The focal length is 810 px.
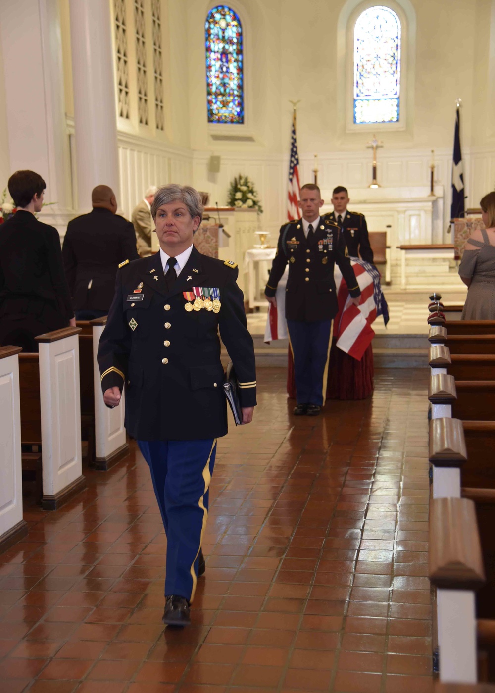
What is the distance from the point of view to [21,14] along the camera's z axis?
805 centimetres

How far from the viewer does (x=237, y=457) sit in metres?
5.04

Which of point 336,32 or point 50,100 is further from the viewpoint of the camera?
point 336,32

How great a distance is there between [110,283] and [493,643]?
13.4 ft

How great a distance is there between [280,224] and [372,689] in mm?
13644

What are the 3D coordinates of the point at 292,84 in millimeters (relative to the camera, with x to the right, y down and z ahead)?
(856, -5001, 15461)

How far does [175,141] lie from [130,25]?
260 centimetres

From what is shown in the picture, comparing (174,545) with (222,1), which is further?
(222,1)

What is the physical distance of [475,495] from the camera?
2.09 m

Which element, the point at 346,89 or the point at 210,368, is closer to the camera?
the point at 210,368

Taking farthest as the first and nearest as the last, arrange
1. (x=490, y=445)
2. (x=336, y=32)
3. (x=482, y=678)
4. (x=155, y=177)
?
(x=336, y=32), (x=155, y=177), (x=490, y=445), (x=482, y=678)

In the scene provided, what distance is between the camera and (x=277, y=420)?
594 centimetres

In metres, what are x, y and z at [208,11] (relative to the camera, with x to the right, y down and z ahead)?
(-0.71, -6.05, 14.60)

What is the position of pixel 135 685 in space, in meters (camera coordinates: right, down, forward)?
(-0.34, 1.03, 2.45)

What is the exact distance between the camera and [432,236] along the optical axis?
1492cm

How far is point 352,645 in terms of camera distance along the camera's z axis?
267 centimetres

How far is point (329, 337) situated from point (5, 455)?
3046 millimetres

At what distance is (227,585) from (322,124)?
536 inches

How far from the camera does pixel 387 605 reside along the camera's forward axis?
117 inches

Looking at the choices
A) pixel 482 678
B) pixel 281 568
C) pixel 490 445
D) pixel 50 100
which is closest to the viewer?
pixel 482 678

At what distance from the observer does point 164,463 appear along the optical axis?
2.88 m

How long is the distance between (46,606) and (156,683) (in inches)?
28.8

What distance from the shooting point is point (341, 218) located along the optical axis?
7176mm
